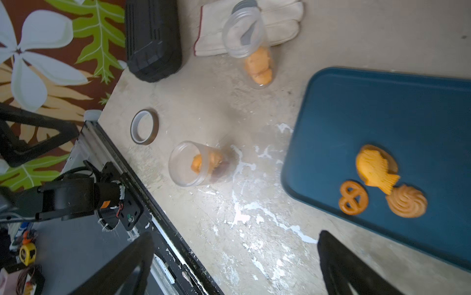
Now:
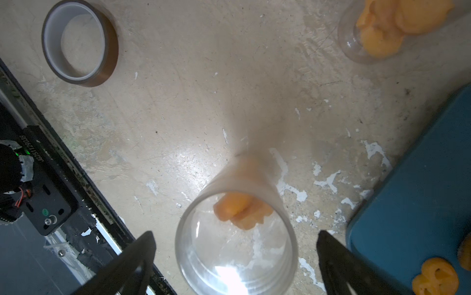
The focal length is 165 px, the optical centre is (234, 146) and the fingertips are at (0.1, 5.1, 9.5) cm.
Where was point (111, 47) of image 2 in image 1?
[156, 124]
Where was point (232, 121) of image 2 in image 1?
[210, 138]
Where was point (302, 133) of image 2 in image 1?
[244, 132]
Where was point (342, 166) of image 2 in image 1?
[269, 142]
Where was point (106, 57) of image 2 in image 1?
[154, 128]
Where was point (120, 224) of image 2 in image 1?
[164, 216]
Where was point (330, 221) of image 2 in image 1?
[273, 177]
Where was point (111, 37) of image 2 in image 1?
[155, 120]
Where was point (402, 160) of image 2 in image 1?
[296, 126]
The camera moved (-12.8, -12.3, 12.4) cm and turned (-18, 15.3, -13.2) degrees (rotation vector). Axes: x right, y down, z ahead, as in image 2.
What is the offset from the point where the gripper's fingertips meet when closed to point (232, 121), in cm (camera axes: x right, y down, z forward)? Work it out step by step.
Match in image 1: (210, 138)
Lens distortion: small
Without the rotation = (210, 138) rotated by (18, -15.3, 13.2) degrees = (168, 69)
Parallax in x = 168 - 232 = -64 px
Pixels from centre = 168 - 234 = -66 px
Depth = (focal length × move right - pixels from centre × move ahead) / parallax = (165 × (-12.8) - (-66) × 12.4) / (-64) = (-2112 - (-818.4)) / (-64) = -1293.6 / (-64) = 20.2 cm
Right of the camera ≈ -0.2 cm
Down from the camera ≈ -2.8 cm
From the fingertips = (right, down, depth) - fingertips = (-0.2, -2.8, 20.2) - (0.1, 5.1, 9.5) = (-0.3, -7.9, 10.7) cm
If I closed now, would that point be between the fingertips? no
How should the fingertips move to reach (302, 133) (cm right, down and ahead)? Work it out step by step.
Match in image 1: (244, 132)
Lens distortion: small
Without the rotation = (244, 132) rotated by (18, -15.3, 13.2) degrees = (208, 73)
Parallax in x = 208 - 302 = -94 px
Pixels from centre = 208 - 234 = -26 px
Depth = (focal length × move right - pixels from centre × move ahead) / parallax = (165 × (-12.8) - (-26) × 12.4) / (-94) = (-2112 - (-322.4)) / (-94) = -1789.6 / (-94) = 19.0 cm
Right of the camera = (x - centre x) × depth / focal length = (302 - 234) × 19.0 / 165 = 7.8 cm
Down from the camera = (y - centre y) × depth / focal length = (133 - 146) × 19.0 / 165 = -1.5 cm
From the fingertips = (right, down, depth) - fingertips = (7.8, -1.5, 19.0) - (0.1, 5.1, 9.5) = (7.7, -6.6, 9.5) cm
If I closed now, would that point be between the fingertips? no
